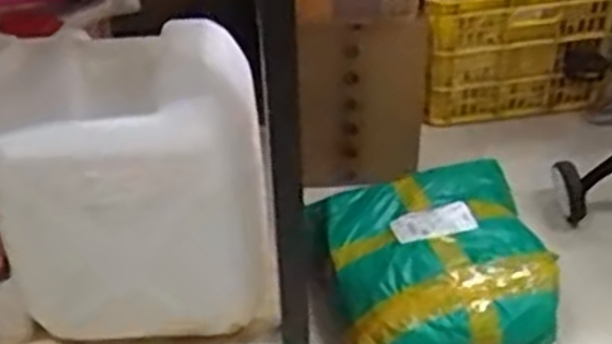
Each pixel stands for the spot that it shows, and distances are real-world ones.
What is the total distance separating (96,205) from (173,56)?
0.201m

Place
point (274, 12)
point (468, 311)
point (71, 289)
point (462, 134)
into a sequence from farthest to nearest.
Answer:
point (462, 134)
point (468, 311)
point (71, 289)
point (274, 12)

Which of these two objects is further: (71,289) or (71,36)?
(71,289)

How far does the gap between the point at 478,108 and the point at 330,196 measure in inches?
15.72

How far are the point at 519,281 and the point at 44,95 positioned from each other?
2.371 feet

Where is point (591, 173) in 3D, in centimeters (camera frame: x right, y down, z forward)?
(47.7, 0.1, 156.4)

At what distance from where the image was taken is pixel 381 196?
5.043 ft

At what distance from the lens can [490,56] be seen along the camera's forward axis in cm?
173.0

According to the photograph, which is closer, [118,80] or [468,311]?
[118,80]

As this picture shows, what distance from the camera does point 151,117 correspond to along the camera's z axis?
1071 mm

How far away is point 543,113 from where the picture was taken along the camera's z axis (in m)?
1.777

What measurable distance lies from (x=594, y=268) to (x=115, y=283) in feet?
2.668

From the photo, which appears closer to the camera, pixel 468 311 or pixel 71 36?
pixel 71 36

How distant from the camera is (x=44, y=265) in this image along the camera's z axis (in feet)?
3.850

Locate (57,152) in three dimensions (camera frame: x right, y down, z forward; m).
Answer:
(-0.294, -0.023, 1.075)

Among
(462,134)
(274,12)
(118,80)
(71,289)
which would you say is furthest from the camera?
(462,134)

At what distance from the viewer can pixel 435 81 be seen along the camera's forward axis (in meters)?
1.777

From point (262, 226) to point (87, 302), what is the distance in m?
0.249

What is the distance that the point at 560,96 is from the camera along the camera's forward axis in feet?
5.746

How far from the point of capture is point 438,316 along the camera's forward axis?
1.325m

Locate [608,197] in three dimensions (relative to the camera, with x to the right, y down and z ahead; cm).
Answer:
(51.5, 4.3, 159.9)

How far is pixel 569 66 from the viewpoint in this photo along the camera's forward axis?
5.607 ft

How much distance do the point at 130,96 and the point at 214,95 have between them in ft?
0.335
